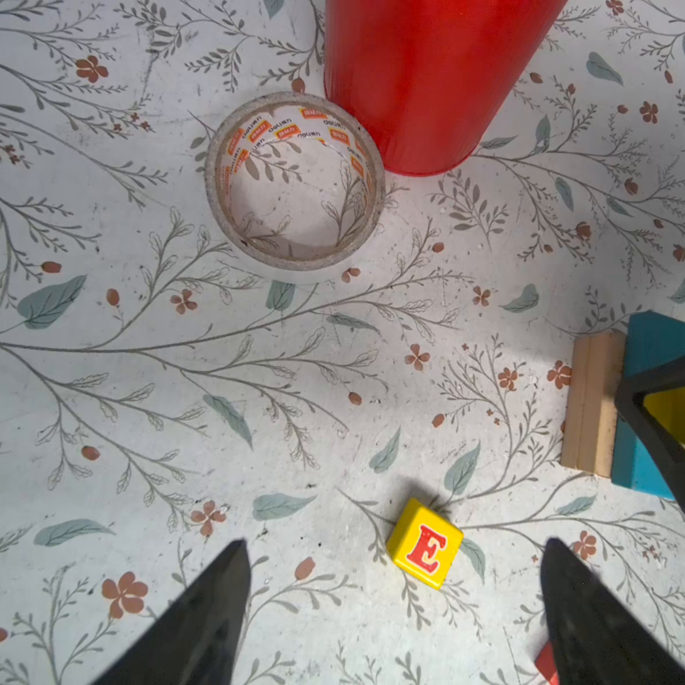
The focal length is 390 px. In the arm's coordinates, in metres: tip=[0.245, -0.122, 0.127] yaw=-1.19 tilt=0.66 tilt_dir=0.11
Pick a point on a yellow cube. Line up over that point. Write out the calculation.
Yellow cube: pixel (422, 546)
Where the gripper would land: (345, 482)
Offset right in the image ≈ 0.037 m
Offset up in the image ≈ -0.028 m
Image right, in the arm's axes = (cos(yaw), sin(yaw)) = (cos(-1.19), sin(-1.19)) = (0.372, -0.928)
Image up, in the arm's axes = (-sin(yaw), cos(yaw)) = (0.928, 0.372)
Move = offset right · image right + offset up · image up = 0.037 · (0.372, -0.928) + (-0.028) · (0.928, 0.372) = (-0.012, -0.045) m
Target = tip + move = (0.245, -0.122) + (-0.012, -0.045) = (0.233, -0.167) m
Length of the move = √((-0.012)² + (-0.045)²) = 0.047 m
Lined up already (within 0.02 m)? 0.047 ≥ 0.02, so no
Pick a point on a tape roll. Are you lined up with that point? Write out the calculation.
Tape roll: pixel (293, 169)
Where the gripper would land: (345, 482)
Offset right in the image ≈ -0.034 m
Offset up in the image ≈ 0.163 m
Image right, in the arm's axes = (cos(yaw), sin(yaw)) = (cos(-1.19), sin(-1.19)) = (0.372, -0.928)
Image up, in the arm's axes = (-sin(yaw), cos(yaw)) = (0.928, 0.372)
Move = offset right · image right + offset up · image up = -0.034 · (0.372, -0.928) + 0.163 · (0.928, 0.372) = (0.139, 0.092) m
Target = tip + move = (0.245, -0.122) + (0.139, 0.092) = (0.384, -0.030) m
Length of the move = √(0.139² + 0.092²) = 0.167 m
Lined up (within 0.02 m)? 0.167 ≥ 0.02, so no
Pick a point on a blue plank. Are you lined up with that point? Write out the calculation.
Blue plank: pixel (658, 336)
Where the gripper would land: (345, 482)
Offset right in the image ≈ 0.163 m
Offset up in the image ≈ 0.071 m
Image right, in the arm's axes = (cos(yaw), sin(yaw)) = (cos(-1.19), sin(-1.19)) = (0.372, -0.928)
Image up, in the arm's axes = (-sin(yaw), cos(yaw)) = (0.928, 0.372)
Move = offset right · image right + offset up · image up = 0.163 · (0.372, -0.928) + 0.071 · (0.928, 0.372) = (0.127, -0.125) m
Target = tip + move = (0.245, -0.122) + (0.127, -0.125) = (0.372, -0.247) m
Length of the move = √(0.127² + (-0.125)²) = 0.178 m
Lined up (within 0.02 m)? 0.178 ≥ 0.02, so no
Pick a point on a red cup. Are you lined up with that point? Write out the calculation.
Red cup: pixel (426, 63)
Where the gripper would land: (345, 482)
Offset right in the image ≈ 0.023 m
Offset up in the image ≈ 0.170 m
Image right, in the arm's axes = (cos(yaw), sin(yaw)) = (cos(-1.19), sin(-1.19)) = (0.372, -0.928)
Image up, in the arm's axes = (-sin(yaw), cos(yaw)) = (0.928, 0.372)
Move = offset right · image right + offset up · image up = 0.023 · (0.372, -0.928) + 0.170 · (0.928, 0.372) = (0.166, 0.042) m
Target = tip + move = (0.245, -0.122) + (0.166, 0.042) = (0.411, -0.080) m
Length of the move = √(0.166² + 0.042²) = 0.171 m
Lined up (within 0.02 m)? 0.171 ≥ 0.02, so no
